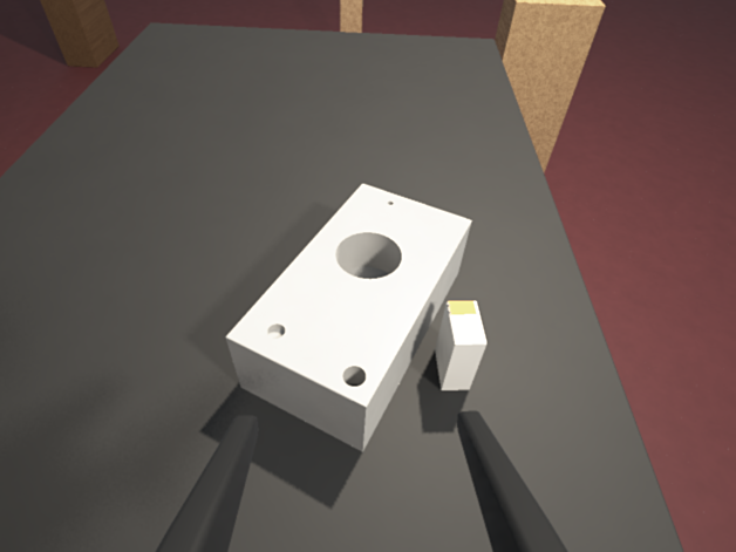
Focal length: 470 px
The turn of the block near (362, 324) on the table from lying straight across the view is 63°.
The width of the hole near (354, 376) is 1.4 cm.
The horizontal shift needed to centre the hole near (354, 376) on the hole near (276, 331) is 5.8 cm.
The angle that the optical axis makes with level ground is 47°.
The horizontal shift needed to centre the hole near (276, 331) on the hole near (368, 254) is 9.0 cm.
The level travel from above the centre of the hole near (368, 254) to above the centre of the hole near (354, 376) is 10.0 cm.
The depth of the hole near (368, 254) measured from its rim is 3.7 cm.
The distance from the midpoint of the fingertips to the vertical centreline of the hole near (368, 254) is 17.2 cm.
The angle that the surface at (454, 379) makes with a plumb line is 0°.
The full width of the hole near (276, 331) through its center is 1.1 cm.
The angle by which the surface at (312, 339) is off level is 0°.
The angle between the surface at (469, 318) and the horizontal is 0°.
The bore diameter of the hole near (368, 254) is 4.8 cm.
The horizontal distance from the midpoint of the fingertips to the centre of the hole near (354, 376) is 7.2 cm.
